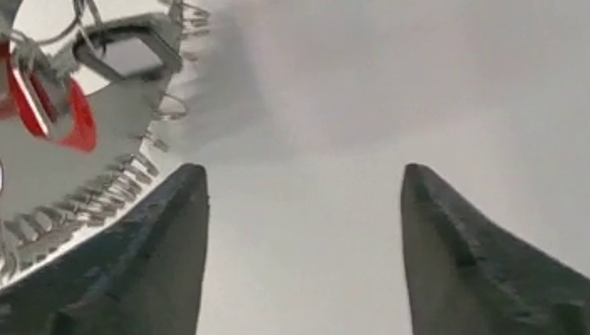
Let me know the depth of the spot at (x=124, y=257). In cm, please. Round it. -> That's 10 centimetres.
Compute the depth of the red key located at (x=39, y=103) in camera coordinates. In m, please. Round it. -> About 0.16 metres from the camera.
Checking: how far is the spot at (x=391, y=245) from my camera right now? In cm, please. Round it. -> I'd say 33 centimetres.
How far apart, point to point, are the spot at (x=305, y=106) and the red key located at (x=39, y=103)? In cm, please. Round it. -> 18 centimetres
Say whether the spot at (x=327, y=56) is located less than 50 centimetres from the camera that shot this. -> yes
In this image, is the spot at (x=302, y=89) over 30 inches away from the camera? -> no
